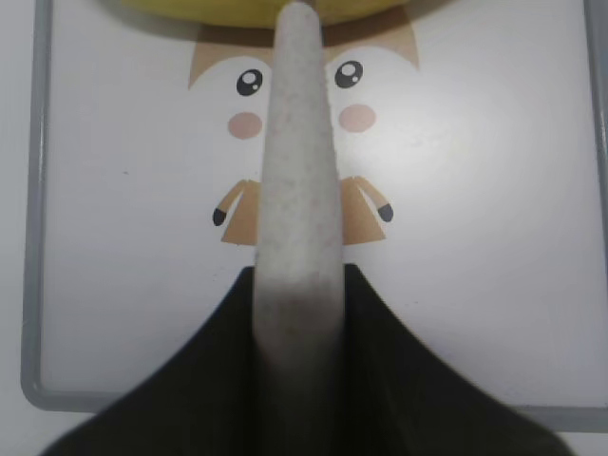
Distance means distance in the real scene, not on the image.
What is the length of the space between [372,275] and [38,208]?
0.140 m

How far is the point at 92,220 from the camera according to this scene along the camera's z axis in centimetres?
19.0

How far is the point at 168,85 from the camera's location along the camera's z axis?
0.188 meters

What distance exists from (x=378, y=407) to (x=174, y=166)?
14.1 cm

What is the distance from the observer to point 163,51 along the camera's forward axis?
0.190m

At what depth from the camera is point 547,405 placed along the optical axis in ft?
0.499

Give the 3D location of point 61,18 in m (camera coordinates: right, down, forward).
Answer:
(-0.105, -0.082, 0.201)

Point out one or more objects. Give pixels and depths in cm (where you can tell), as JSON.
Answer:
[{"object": "banana", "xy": [238, 10]}, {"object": "handle", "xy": [296, 190], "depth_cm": 9.9}]

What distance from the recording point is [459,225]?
0.533ft

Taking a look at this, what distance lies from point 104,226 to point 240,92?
0.251 feet

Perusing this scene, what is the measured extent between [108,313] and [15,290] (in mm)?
48

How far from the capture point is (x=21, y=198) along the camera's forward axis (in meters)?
0.202

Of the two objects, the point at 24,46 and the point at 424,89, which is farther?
the point at 24,46

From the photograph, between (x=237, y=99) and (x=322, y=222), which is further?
(x=237, y=99)

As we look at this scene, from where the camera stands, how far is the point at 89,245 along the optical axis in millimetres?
189

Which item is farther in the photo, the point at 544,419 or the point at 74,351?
the point at 74,351

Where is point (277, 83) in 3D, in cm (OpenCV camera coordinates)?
(-0.7, -3.2, 11.7)

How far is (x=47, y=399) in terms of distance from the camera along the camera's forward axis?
0.610 feet
